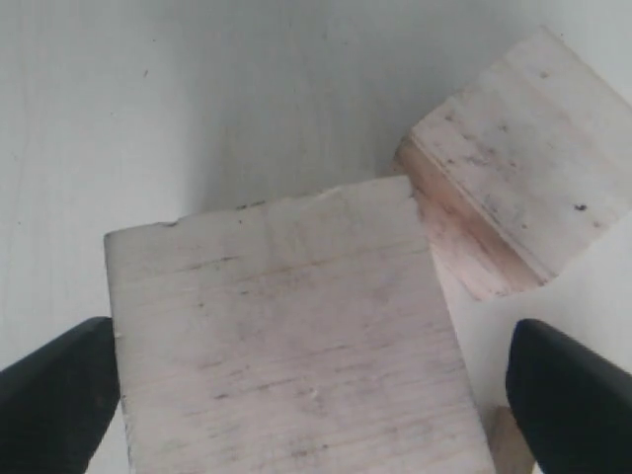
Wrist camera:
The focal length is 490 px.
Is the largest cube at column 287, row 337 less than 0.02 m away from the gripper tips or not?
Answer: yes
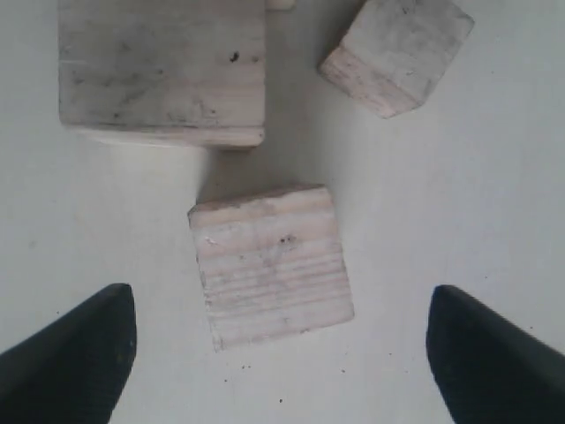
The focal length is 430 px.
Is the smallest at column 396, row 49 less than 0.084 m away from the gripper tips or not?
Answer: no
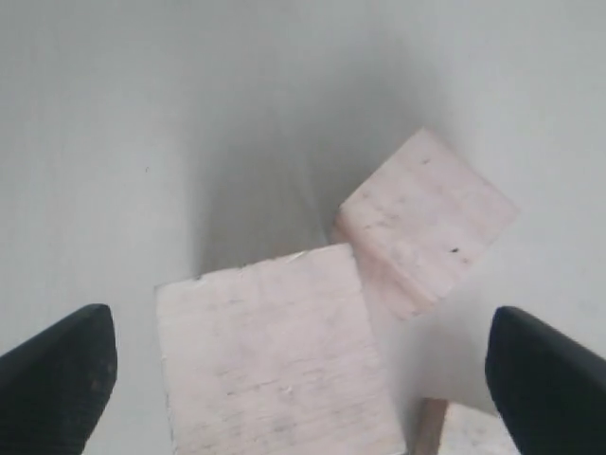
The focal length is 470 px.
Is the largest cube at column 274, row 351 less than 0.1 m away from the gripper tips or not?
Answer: yes
